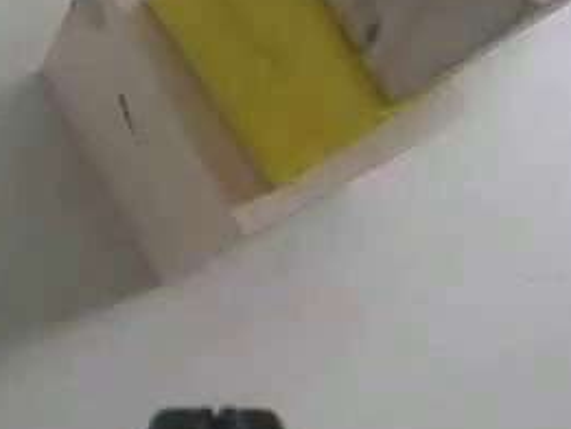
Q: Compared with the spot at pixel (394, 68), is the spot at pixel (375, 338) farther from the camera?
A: Yes
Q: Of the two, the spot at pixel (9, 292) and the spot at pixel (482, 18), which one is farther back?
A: The spot at pixel (9, 292)
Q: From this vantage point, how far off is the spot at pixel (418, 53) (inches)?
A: 7.9 inches
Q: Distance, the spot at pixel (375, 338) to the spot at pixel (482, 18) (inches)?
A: 7.6 inches
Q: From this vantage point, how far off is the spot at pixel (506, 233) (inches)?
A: 15.4 inches
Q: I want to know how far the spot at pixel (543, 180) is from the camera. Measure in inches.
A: 15.8 inches
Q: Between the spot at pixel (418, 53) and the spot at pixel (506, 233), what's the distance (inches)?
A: 7.9 inches
